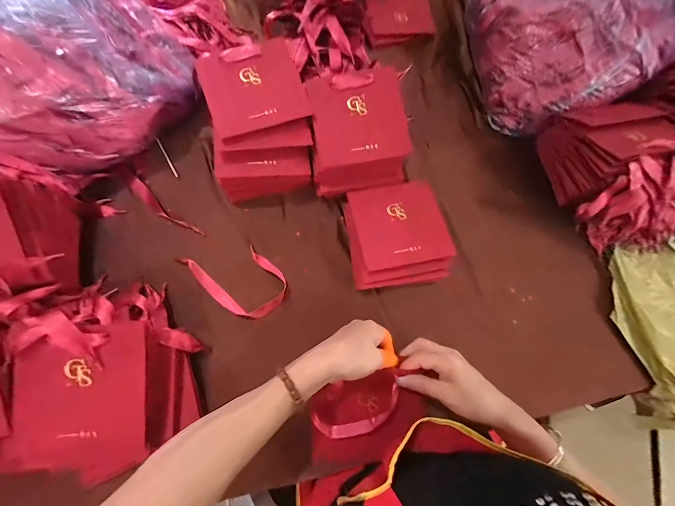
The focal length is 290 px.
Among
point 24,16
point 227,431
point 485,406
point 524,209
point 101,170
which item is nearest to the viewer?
point 227,431

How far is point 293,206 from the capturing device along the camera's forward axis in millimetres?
482

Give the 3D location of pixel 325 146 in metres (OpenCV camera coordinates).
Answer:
(-0.018, -0.161, 0.435)

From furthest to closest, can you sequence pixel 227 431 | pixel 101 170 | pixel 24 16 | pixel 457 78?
pixel 457 78
pixel 101 170
pixel 24 16
pixel 227 431

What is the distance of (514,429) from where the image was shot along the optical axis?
0.994ft

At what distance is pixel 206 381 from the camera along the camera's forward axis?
1.314 feet

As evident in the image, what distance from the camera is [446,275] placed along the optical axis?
0.436 metres

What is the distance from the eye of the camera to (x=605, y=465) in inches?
22.81

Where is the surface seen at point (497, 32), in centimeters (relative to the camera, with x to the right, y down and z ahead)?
(28.6, -39.4, 51.4)

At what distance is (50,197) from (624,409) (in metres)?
1.027

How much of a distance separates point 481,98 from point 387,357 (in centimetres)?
53.6

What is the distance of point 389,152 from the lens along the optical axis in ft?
1.411

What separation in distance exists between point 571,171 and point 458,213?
18.8cm

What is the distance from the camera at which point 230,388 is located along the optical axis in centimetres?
40.7

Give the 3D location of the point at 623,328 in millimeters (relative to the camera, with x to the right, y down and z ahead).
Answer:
(437, 115, 441)

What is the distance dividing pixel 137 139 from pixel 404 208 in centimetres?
43.6

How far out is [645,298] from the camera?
0.453m

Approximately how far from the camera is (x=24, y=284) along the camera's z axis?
0.351 metres

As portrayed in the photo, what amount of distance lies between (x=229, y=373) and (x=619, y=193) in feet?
2.106

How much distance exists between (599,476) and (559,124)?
700 millimetres

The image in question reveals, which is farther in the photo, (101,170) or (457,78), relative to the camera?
(457,78)

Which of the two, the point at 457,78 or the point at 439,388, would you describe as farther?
the point at 457,78

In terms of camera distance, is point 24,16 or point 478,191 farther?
point 478,191
